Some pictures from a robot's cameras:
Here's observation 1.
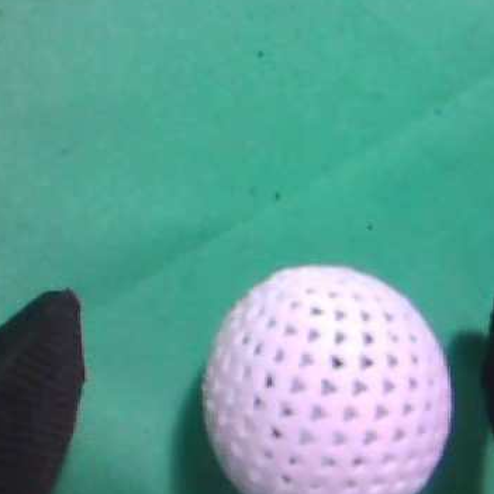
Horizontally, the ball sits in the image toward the right.
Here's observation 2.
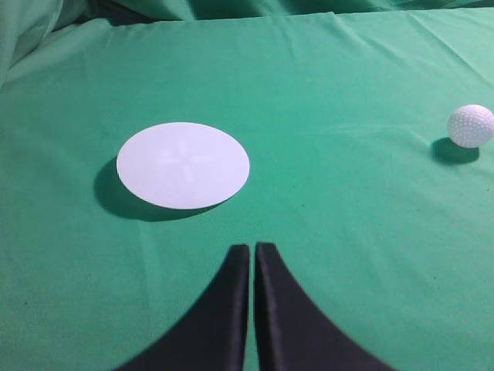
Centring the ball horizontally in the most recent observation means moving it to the left.
